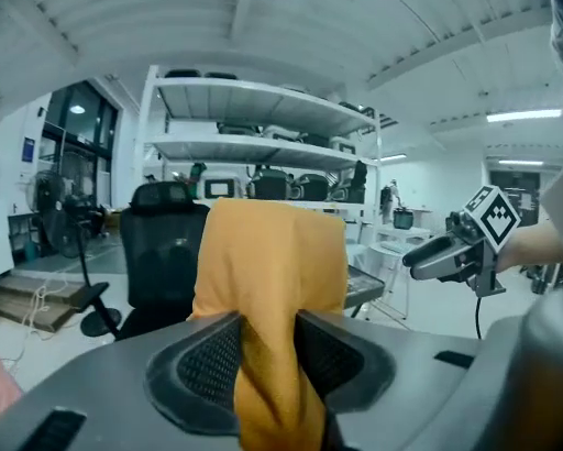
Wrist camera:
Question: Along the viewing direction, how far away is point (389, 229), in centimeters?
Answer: 195

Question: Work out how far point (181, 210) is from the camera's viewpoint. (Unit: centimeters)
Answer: 83

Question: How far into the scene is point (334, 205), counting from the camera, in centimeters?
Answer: 131

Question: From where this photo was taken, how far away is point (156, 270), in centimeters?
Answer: 72

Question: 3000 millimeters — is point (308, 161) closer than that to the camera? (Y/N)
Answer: Y

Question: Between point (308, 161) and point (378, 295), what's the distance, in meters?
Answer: 1.27

